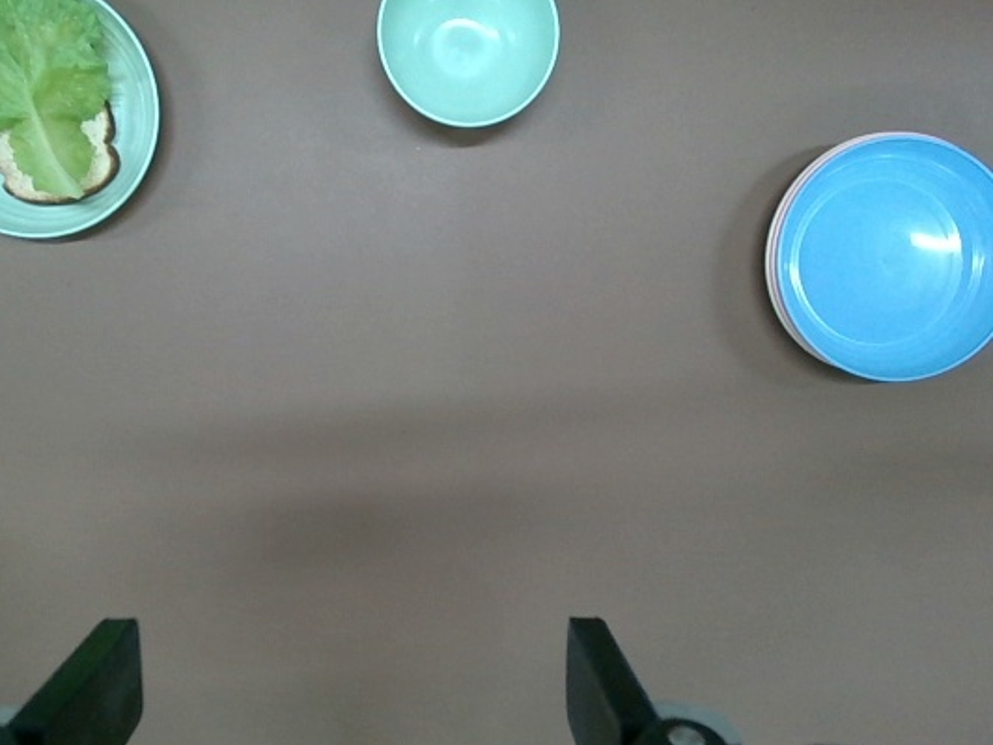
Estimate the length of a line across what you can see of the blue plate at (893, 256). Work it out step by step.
Actual size ≈ 20.3 cm
Edge pixels: (878, 133), (878, 381)
Size in pixels = 381 - 133 = 248 px
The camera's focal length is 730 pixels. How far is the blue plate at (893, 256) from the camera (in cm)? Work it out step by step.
Distance = focal length × actual size / size in pixels = 730 × 20.3 / 248 = 59.8 cm
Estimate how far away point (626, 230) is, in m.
0.604
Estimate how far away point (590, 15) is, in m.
0.580
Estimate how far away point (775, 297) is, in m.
0.597
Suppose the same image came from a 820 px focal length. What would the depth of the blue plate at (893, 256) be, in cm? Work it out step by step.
Distance = focal length × actual size / size in pixels = 820 × 20.3 / 248 = 67.1 cm
